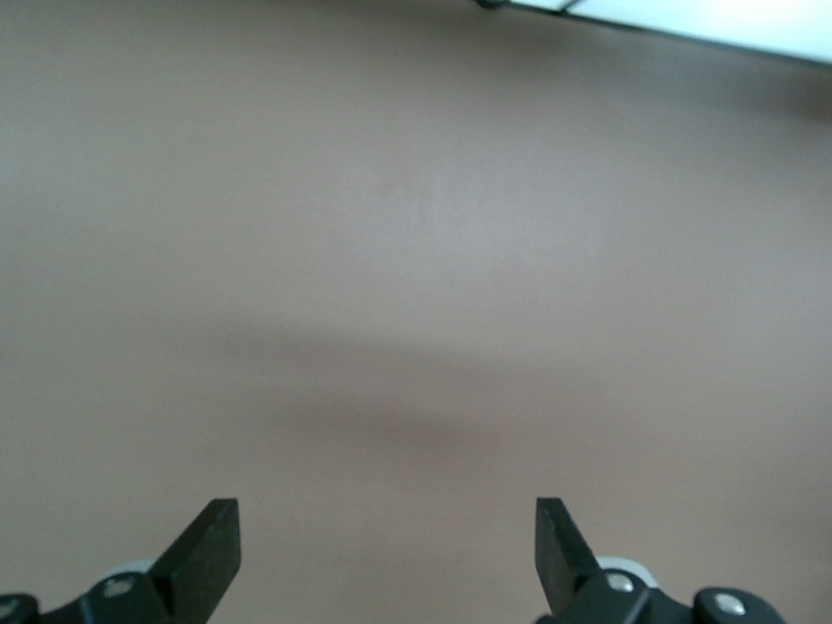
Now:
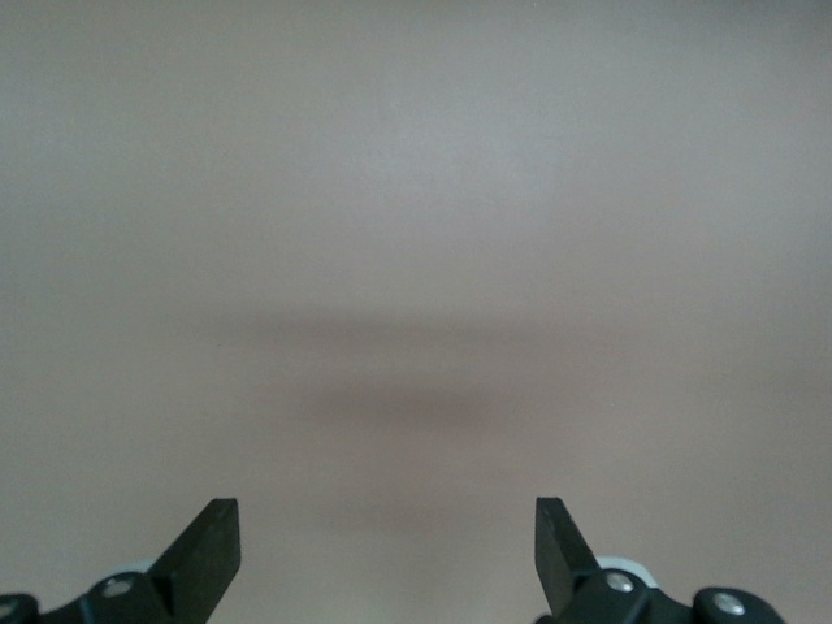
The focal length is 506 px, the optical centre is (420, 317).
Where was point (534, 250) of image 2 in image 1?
[563, 370]
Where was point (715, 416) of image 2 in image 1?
[734, 563]
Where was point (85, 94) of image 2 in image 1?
[125, 162]
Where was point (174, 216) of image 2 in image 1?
[196, 293]
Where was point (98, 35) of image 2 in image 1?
[149, 108]
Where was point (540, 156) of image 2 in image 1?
[578, 277]
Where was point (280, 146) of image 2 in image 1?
[315, 236]
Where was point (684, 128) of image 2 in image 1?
[723, 266]
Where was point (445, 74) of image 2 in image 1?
[491, 187]
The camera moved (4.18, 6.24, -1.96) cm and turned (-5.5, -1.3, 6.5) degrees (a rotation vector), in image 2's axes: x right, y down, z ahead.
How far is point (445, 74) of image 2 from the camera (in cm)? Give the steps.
Match in image 1: (491, 187)
Lens distortion: small
With the camera's turn undone = (491, 187) rotated by (5.5, 1.3, -6.5) degrees = (487, 125)
Disparity in y = 125 − 74 = 51 px
Pixels from centre = 125 − 317 = -192 px
Depth = (focal length × move down − pixels from centre × move ahead) / disparity = (506 × 6.24 − (-192) × (-1.96)) / 51 = (3157.44 − 376.32) / 51 = 2781.12 / 51 = 54.5 cm
